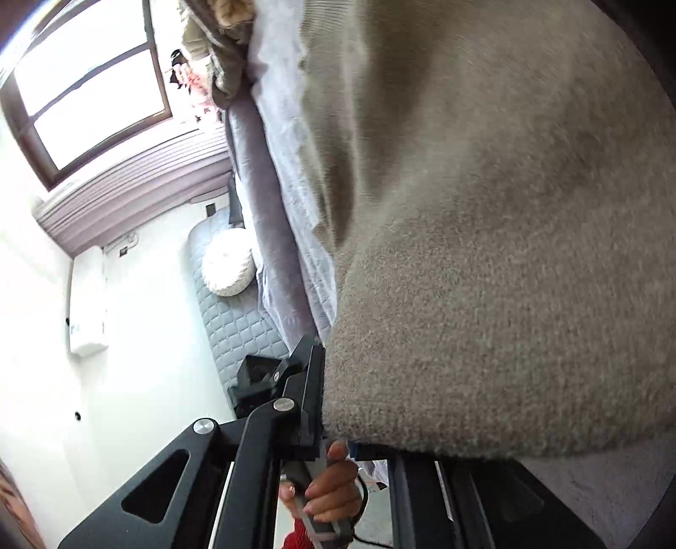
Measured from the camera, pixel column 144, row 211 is 69 in away.
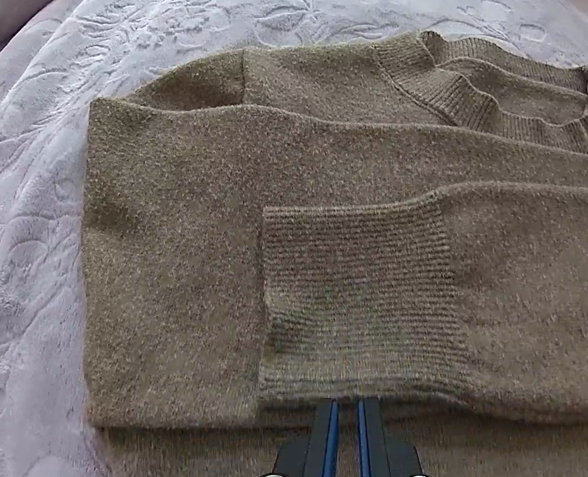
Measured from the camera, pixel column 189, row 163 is 7 in away.
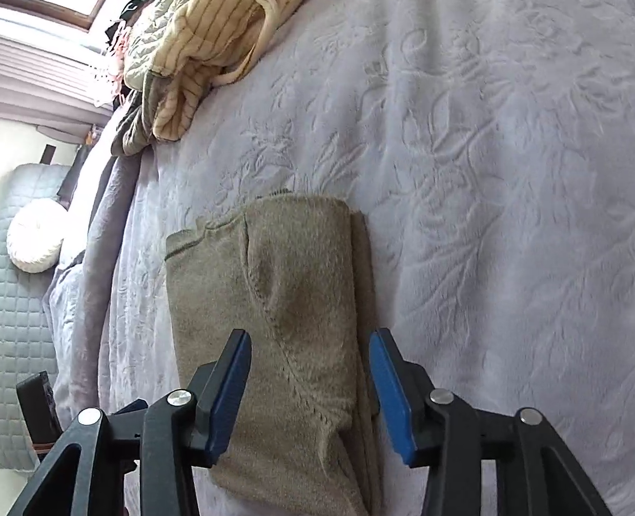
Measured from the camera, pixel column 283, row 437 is 9 in away.
